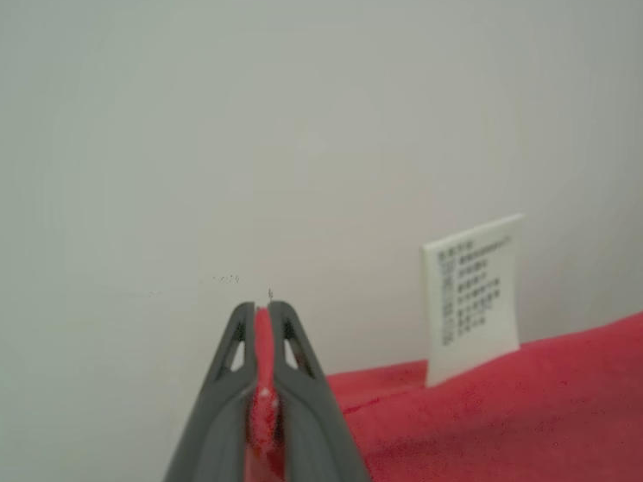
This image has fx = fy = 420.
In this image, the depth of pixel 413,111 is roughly 32.9 cm.
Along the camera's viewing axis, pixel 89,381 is 29.4 cm out.
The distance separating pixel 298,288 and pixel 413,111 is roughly 15.6 cm.
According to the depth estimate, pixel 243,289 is 31.9 cm from the camera.
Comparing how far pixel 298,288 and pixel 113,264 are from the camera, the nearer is pixel 113,264.
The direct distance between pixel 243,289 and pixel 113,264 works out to 9.8 cm.
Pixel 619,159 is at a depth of 41.0 cm.
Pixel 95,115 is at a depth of 25.3 cm.
